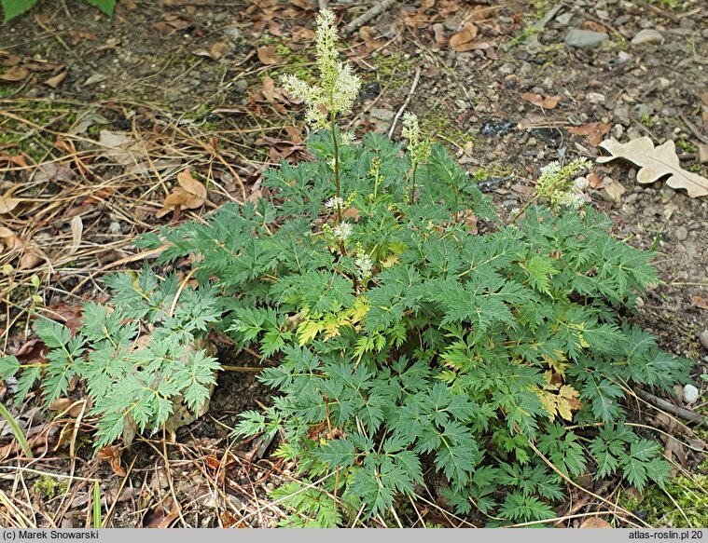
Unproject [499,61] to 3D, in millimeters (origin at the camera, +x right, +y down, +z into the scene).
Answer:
(846, -1226, 3760)

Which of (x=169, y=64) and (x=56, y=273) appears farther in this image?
(x=169, y=64)

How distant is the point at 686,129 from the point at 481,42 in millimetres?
1244

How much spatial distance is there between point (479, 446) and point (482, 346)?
377 mm

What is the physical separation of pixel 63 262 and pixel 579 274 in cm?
220

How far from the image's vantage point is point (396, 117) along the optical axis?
136 inches

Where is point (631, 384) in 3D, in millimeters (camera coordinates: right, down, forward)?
(1106, 450, 2580)

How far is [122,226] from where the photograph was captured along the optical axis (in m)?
3.07

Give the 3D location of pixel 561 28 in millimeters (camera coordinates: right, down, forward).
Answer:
(1256, -1477, 3922)

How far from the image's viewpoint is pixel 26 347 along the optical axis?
103 inches

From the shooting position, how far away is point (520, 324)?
7.60 feet

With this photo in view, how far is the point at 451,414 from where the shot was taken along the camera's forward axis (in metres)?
2.20

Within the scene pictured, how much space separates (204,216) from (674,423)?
2.20m

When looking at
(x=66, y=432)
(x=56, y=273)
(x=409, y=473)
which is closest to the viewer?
(x=409, y=473)

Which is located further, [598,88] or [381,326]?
[598,88]

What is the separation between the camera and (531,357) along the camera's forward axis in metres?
2.22

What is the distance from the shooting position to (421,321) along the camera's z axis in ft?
7.51

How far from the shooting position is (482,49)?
3.80 meters

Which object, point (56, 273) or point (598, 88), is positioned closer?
point (56, 273)

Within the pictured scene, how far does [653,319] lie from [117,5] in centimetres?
349

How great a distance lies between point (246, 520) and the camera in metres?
2.22

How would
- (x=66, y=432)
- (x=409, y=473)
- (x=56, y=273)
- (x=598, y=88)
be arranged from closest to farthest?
(x=409, y=473), (x=66, y=432), (x=56, y=273), (x=598, y=88)

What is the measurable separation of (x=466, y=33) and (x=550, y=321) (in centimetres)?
221
